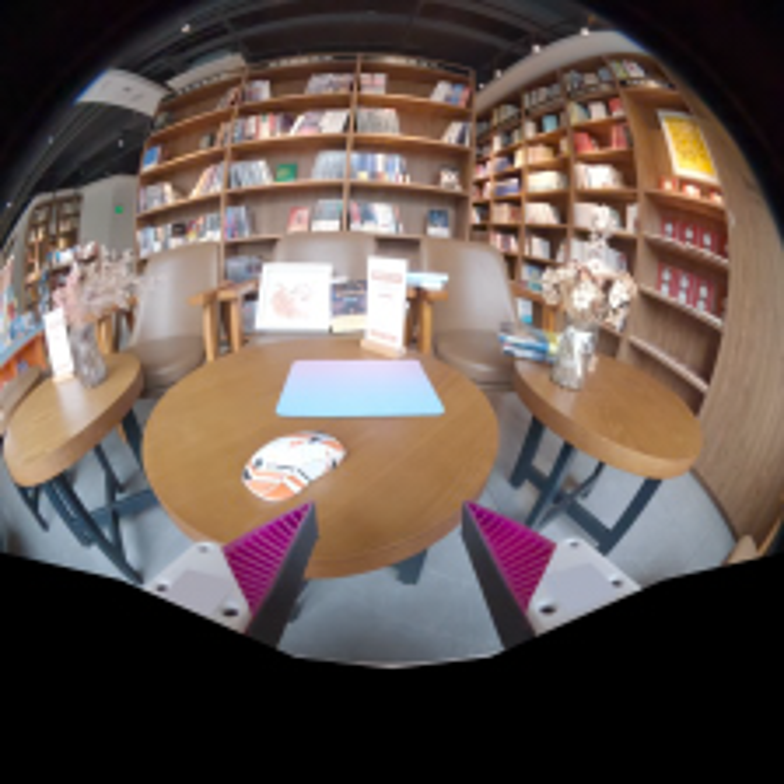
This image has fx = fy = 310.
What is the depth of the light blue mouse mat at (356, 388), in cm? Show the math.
Actual size ≈ 25.5 cm
Edge pixels: (285, 388), (432, 388)
Size in pixels = 432 - 285 = 147 px
Distance from the camera = focal length · actual size / size in pixels = 310 · 25.5 / 147 = 53.8 cm
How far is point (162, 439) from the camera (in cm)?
34.6
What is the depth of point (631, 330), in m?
1.510
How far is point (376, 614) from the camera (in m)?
0.588
